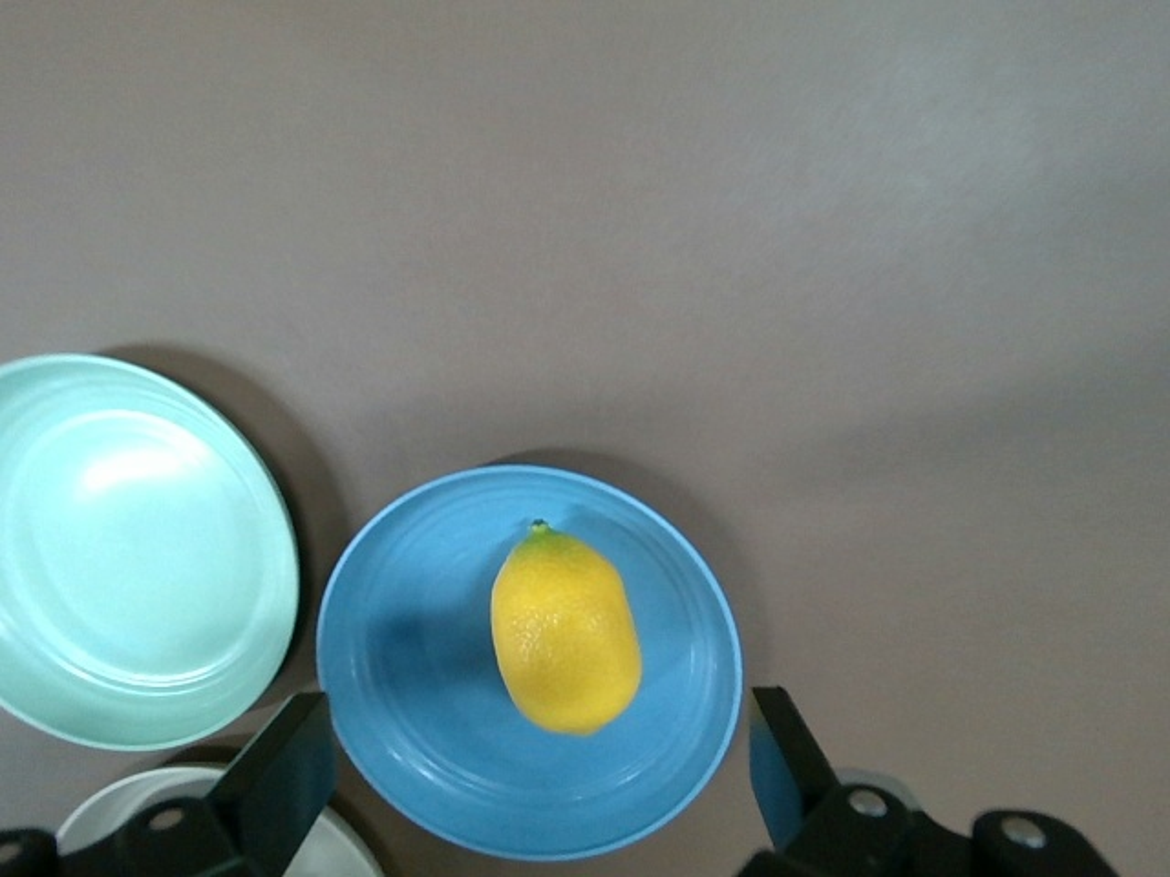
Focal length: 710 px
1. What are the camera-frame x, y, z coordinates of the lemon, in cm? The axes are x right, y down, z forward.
[-0.8, 7.2, 27.3]
